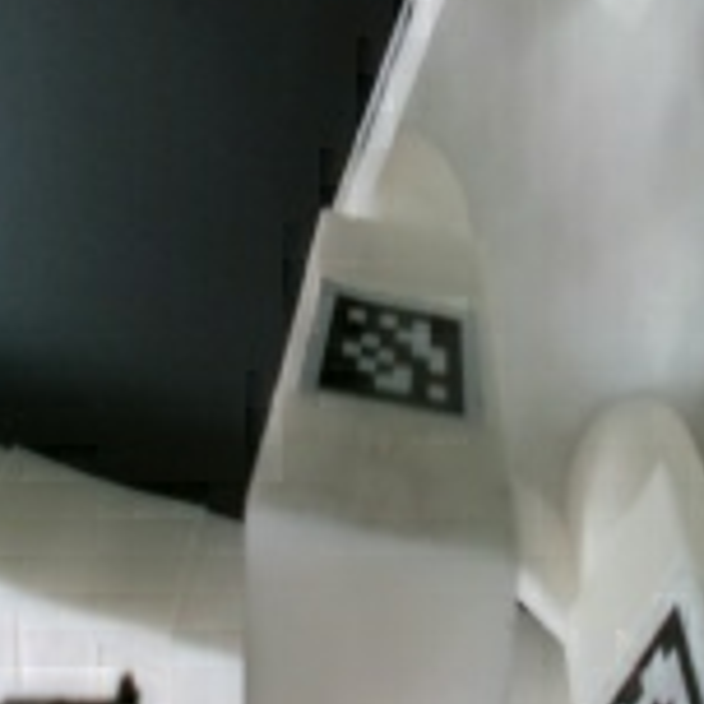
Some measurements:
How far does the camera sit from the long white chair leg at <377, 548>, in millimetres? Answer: 75
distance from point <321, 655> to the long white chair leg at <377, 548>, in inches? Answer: 0.4
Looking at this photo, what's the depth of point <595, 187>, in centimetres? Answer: 16.1
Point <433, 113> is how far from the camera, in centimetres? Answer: 16.0
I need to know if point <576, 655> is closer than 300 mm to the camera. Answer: yes
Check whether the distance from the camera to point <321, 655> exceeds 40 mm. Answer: yes
